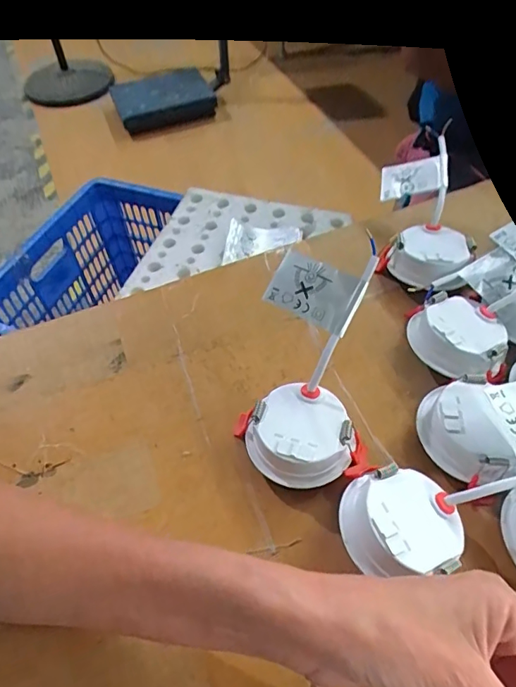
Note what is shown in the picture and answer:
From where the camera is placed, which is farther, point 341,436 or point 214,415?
point 214,415

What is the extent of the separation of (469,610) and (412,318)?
22.5cm

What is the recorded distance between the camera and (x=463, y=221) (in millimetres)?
422

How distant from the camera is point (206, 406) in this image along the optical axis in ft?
1.159

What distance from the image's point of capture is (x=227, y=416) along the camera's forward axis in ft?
1.143

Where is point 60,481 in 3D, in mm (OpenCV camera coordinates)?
(-131, 92, 324)

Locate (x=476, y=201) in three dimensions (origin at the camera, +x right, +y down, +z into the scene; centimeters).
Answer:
(20.5, -13.3, 45.5)

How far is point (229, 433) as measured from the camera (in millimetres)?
341

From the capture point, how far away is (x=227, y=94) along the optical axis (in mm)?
2057

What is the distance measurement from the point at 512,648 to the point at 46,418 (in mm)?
304

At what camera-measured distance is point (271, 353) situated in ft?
1.249

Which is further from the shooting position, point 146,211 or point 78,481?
point 146,211

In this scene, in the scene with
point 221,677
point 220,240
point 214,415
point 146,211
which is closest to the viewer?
point 221,677

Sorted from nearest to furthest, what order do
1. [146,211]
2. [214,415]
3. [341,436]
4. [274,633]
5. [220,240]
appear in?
[274,633]
[341,436]
[214,415]
[220,240]
[146,211]

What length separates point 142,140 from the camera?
1813mm

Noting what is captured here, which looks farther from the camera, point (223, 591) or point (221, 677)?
point (221, 677)

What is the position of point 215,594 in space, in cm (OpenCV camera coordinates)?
(-1.8, 10.7, 20.8)

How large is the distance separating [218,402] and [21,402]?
14.5 cm

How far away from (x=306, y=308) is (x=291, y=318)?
7.4cm

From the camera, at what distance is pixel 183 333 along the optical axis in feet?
1.283

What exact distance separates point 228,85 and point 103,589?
2215mm

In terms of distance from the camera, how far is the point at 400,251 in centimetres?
40.2

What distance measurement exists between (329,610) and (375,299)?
263 millimetres
